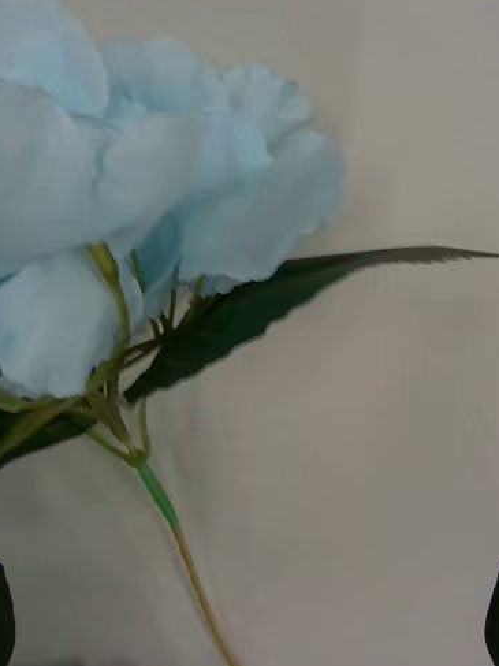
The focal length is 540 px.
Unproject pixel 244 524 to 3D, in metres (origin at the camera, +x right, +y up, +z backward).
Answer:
(-0.002, -0.073, -0.208)

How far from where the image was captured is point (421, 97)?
0.570 ft

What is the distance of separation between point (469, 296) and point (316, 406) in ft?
0.23

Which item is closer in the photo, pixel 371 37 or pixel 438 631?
pixel 371 37

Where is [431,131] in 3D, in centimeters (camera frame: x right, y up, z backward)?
(6.1, 6.8, -17.8)

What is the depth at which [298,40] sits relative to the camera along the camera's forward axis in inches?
6.30

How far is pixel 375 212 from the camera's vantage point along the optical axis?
18.2cm

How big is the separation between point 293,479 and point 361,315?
0.224 ft

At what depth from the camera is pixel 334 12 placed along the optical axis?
160 millimetres

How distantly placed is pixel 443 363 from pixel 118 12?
0.16m

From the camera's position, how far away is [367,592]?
9.16 inches

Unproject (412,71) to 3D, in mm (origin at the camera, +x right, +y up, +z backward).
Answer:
(53, 85, -170)

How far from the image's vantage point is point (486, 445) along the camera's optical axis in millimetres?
223

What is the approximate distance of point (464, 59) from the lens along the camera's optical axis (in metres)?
0.17

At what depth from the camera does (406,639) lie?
24.7cm

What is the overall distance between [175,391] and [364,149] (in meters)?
0.10

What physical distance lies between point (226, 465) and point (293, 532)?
4.3cm

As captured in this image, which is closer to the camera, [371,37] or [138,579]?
[371,37]

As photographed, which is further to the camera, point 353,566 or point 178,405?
point 353,566

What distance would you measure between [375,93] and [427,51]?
0.072ft

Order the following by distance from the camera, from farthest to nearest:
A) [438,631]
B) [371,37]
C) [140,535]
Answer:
[438,631], [140,535], [371,37]

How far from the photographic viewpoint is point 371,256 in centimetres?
18.4

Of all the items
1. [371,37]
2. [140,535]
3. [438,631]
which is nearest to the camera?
[371,37]
